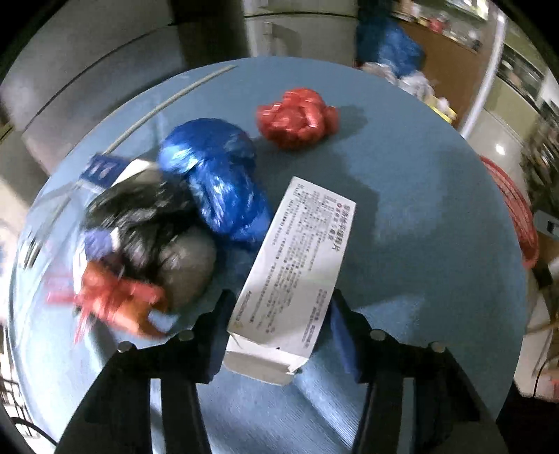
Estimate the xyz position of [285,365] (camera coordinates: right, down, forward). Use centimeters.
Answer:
(0.4, 7.1, 10.6)

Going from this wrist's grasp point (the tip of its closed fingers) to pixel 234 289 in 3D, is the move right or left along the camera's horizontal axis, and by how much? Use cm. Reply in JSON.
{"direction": "left", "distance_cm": 3.0}

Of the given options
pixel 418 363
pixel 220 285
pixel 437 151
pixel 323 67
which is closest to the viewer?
pixel 418 363

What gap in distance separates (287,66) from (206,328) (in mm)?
478

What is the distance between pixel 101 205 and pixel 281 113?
0.555 feet

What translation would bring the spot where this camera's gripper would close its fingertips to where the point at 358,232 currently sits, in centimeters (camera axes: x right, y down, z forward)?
(6.1, -4.0, 2.5)

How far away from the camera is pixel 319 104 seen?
17.9cm

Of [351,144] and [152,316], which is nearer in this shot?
[152,316]

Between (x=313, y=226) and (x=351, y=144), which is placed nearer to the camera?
(x=313, y=226)

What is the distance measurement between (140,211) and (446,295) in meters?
0.228

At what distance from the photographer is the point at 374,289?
0.134m

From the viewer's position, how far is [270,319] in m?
0.103

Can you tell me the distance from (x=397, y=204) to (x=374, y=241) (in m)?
0.046

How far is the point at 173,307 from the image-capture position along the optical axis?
12.5 cm

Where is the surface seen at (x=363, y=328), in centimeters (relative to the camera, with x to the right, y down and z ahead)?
(3.7, 3.9, 8.3)

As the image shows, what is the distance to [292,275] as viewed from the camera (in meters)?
0.115

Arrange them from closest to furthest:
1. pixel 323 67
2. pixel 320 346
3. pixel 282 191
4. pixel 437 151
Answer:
pixel 320 346
pixel 282 191
pixel 437 151
pixel 323 67

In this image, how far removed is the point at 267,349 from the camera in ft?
0.321

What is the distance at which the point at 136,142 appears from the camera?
24.5 cm

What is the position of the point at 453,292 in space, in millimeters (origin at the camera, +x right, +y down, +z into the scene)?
(138, 43, 125)

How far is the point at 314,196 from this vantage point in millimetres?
141

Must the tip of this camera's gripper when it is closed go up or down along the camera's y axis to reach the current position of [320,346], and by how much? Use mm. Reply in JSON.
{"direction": "down", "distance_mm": 32}

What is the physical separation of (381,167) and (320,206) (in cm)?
10.1

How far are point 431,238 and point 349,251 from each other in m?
0.078

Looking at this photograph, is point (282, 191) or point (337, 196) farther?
point (282, 191)

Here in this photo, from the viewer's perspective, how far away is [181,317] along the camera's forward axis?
0.133m

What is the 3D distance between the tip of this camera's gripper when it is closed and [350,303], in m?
0.048
